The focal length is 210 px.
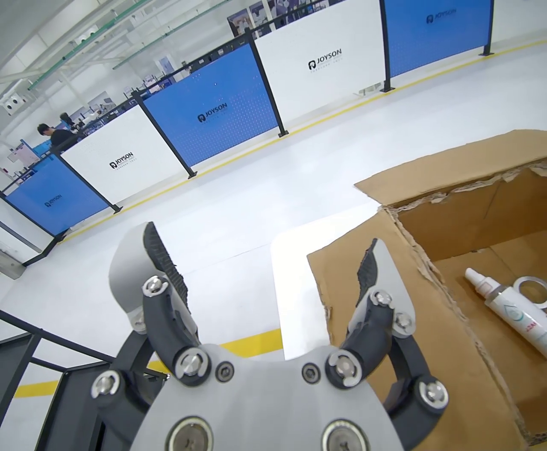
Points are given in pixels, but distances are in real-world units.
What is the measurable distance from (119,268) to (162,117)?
3.061 metres

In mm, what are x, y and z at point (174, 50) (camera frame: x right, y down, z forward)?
(-1488, -2915, 3131)

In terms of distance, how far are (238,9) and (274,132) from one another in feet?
6.990

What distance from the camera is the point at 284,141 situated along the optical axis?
102.73 inches

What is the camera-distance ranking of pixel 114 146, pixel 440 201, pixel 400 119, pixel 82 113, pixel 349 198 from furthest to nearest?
pixel 82 113, pixel 114 146, pixel 400 119, pixel 349 198, pixel 440 201

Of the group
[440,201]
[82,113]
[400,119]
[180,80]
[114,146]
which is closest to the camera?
[440,201]

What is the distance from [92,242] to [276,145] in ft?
9.138

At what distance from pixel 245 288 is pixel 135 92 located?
264.2 cm

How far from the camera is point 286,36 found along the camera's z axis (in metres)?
2.106

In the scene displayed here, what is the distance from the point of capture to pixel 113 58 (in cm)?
312.5

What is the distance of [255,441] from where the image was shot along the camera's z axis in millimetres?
46

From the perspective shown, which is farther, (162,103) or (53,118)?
(53,118)

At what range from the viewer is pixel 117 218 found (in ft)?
9.585

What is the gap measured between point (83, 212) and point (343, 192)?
3.858 metres

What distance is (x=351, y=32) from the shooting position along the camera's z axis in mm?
2137

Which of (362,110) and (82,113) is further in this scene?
(82,113)

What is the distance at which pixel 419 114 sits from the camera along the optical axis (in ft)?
6.284

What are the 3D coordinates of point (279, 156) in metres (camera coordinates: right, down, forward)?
(0.160, -0.844, 2.343)

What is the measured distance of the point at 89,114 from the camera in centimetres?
337.2

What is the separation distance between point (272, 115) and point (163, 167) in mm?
1687

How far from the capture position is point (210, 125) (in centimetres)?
262.9

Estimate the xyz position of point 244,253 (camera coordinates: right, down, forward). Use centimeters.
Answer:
(-15.5, 17.3, 150.2)
